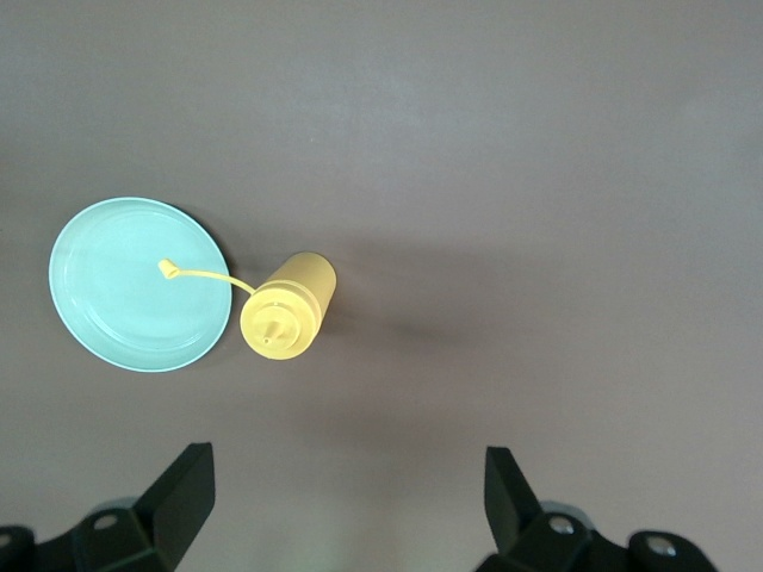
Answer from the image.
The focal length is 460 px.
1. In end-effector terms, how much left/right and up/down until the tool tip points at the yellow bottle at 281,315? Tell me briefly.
It needs 6.8 centimetres left and 1.5 centimetres up.
